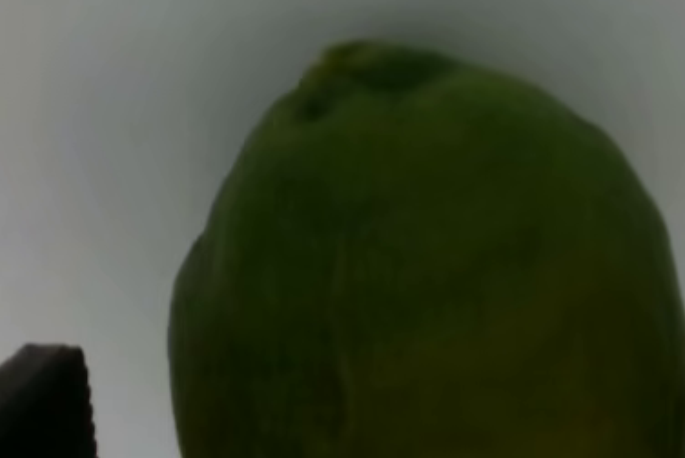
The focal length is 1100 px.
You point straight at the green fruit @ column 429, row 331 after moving 0.003m left and 0.013m up.
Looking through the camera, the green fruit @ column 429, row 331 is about 0.108m away.
